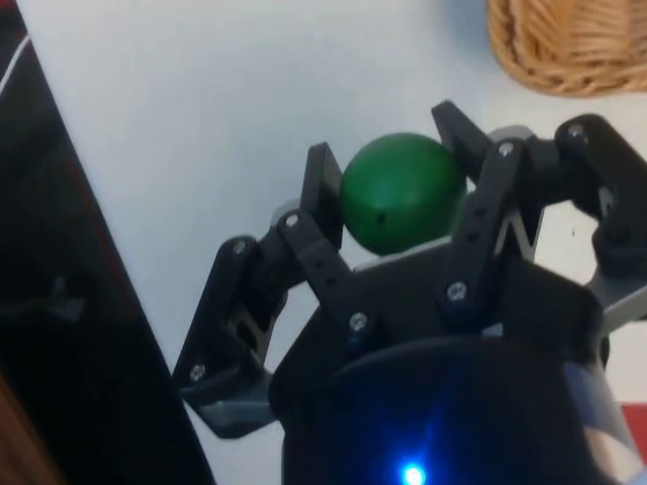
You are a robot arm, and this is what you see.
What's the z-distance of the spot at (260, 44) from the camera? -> approximately 367 mm
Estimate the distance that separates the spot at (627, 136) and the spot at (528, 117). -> approximately 51 mm
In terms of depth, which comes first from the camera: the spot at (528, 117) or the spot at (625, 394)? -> the spot at (528, 117)
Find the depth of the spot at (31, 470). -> approximately 725 mm
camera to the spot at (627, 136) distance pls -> approximately 366 mm
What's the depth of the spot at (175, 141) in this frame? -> approximately 412 mm
